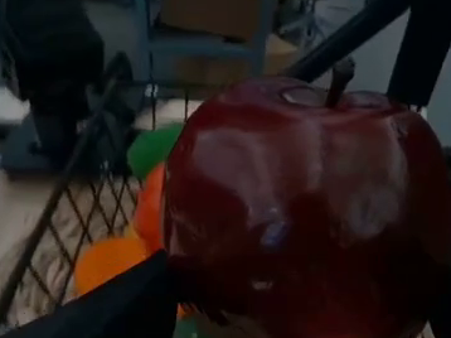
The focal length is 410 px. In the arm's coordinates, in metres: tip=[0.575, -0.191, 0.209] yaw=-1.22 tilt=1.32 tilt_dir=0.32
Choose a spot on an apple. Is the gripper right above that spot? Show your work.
Apple: at (305, 228)
Going straight down, the gripper lands at: (307, 273)
Error right in the image ≈ -0.007 m
Error up in the image ≈ -0.020 m (measured parallel to the ground, though from here the point appears above the landing spot)
Image right, in the arm's axes = (cos(yaw), sin(yaw)) = (cos(-1.22), sin(-1.22)) = (0.344, -0.939)
Image up, in the arm's axes = (-sin(yaw), cos(yaw)) = (0.939, 0.344)
Move = error right × image right + error up × image up = -0.007 × (0.344, -0.939) + (-0.020) × (0.939, 0.344) = (-0.021, 0.000) m
New position = tip + move = (0.575, -0.191) + (-0.021, 0.000) = (0.554, -0.191) m
Distance to move = √((-0.021)² + 0.000²) = 0.021 m
Lined up (within 0.02 m)? 0.021 ≥ 0.02, so no
